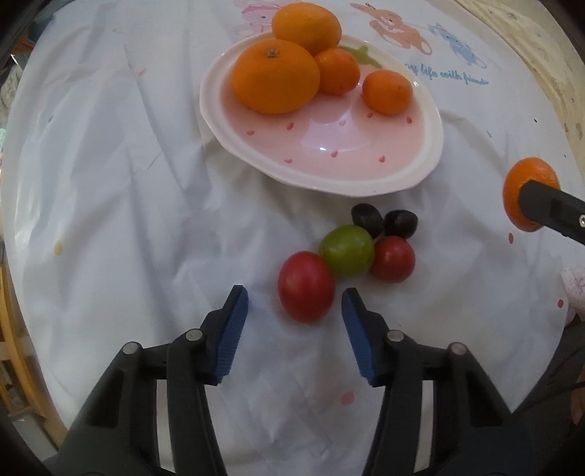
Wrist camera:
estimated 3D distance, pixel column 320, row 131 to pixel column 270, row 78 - 5.9 centimetres.
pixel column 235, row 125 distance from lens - 13.8 centimetres.
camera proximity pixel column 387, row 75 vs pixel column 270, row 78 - Pixel column 270, row 78.
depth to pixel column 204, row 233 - 12.4 centimetres.
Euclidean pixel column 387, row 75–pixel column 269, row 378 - 23.8 centimetres.
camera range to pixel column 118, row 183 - 11.3 centimetres.
